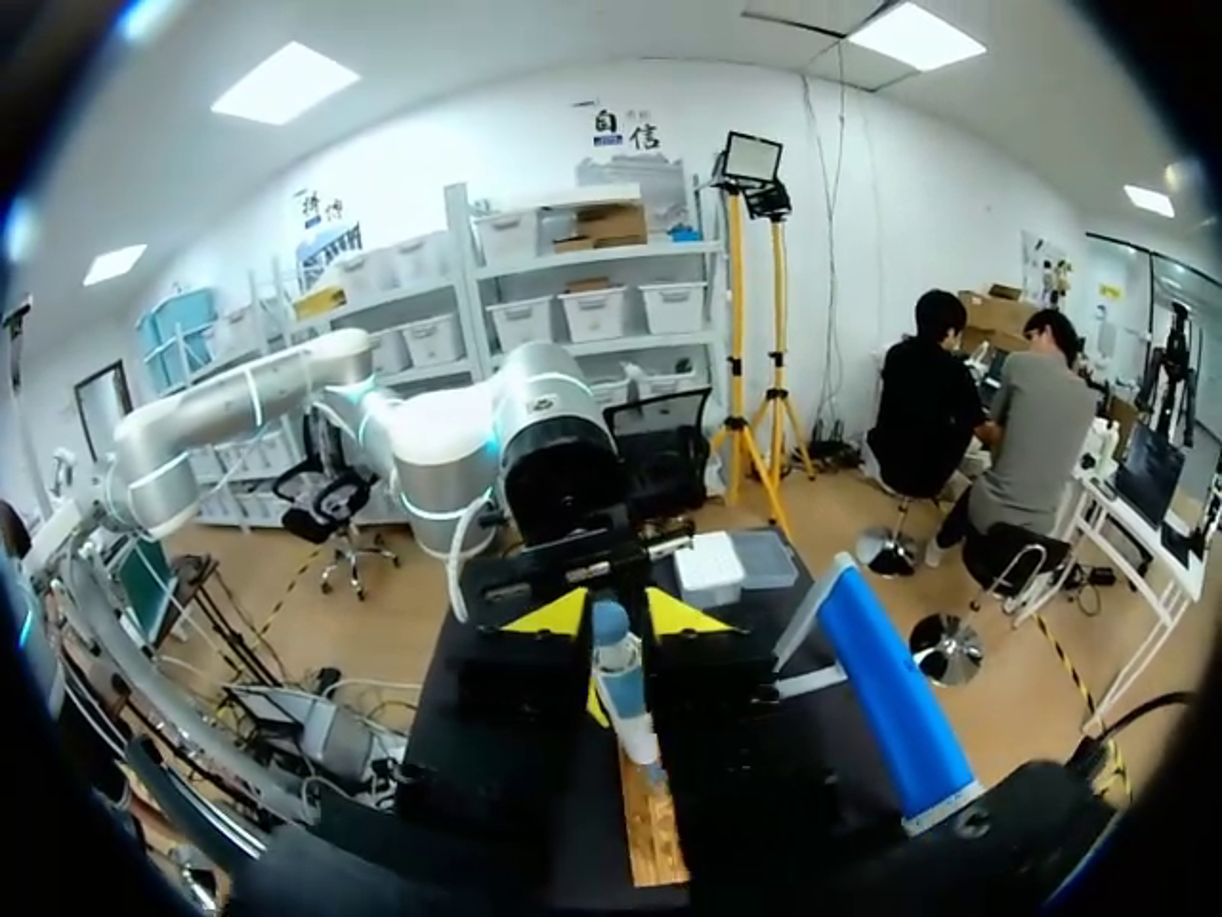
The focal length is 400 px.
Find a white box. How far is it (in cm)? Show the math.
Position in the image: (596, 310)
Endpoints: (567, 319), (623, 311)
Apparent size = sqrt((623 - 567)^2 + (319 - 311)^2) = 57 px
True size ≈ 25.3 cm
Distance = focal length * true size / apparent size = 400 * 25.3 / 57 = 177.5 cm
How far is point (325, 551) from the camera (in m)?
2.044
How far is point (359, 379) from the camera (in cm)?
54.8
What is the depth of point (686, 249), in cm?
158.6
